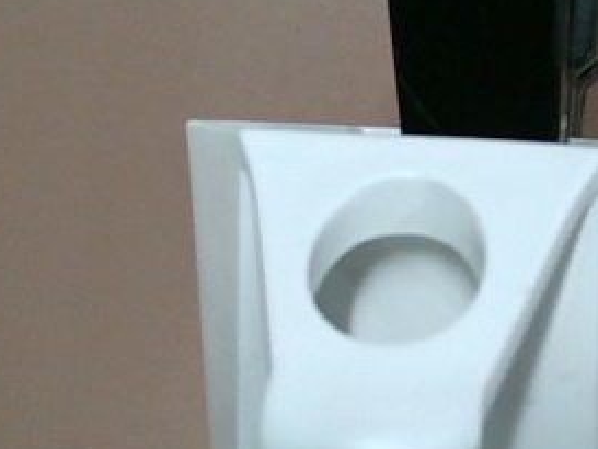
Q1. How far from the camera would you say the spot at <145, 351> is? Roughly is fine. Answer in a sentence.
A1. The spot at <145, 351> sits about 553 millimetres away.

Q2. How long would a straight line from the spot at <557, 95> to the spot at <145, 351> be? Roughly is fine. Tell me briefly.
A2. roughly 439 millimetres

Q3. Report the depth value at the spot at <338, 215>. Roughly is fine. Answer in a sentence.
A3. The depth is 110 millimetres.

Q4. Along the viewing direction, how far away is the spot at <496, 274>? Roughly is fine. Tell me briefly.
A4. 99 millimetres from the camera.

